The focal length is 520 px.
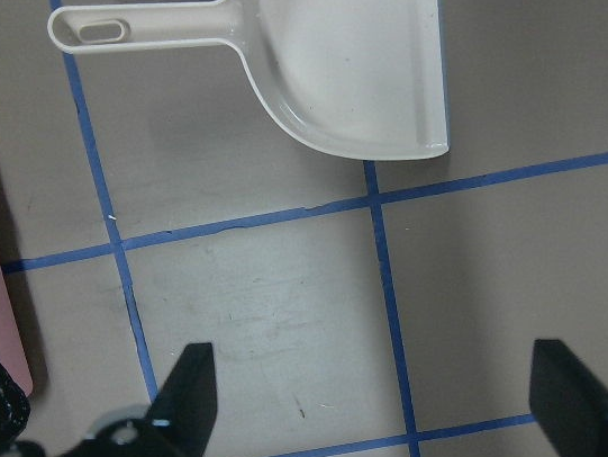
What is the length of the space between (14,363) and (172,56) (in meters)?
0.303

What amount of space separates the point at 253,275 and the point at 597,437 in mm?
392

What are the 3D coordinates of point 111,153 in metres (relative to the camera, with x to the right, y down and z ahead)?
(-0.170, -0.066, 0.470)

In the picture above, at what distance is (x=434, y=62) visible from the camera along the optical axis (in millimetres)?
435

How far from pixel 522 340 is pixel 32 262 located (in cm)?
45.4

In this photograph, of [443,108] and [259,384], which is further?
[259,384]

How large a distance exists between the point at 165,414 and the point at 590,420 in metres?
0.086

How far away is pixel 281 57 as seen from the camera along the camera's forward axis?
440mm

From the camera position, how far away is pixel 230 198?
0.469 m

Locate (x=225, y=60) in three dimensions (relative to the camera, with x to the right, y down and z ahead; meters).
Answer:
(-0.068, -0.146, 0.460)

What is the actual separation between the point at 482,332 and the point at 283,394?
0.193 m

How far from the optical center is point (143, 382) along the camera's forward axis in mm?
488

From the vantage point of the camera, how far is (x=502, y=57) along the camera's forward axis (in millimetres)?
457

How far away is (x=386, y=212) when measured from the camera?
0.469 meters

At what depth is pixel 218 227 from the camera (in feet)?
1.551

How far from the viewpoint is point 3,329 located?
465mm

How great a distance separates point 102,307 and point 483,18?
430 millimetres

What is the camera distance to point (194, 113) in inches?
18.26

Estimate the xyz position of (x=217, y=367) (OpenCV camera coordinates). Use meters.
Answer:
(-0.080, 0.129, 0.484)

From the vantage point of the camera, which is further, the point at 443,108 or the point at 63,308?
the point at 63,308
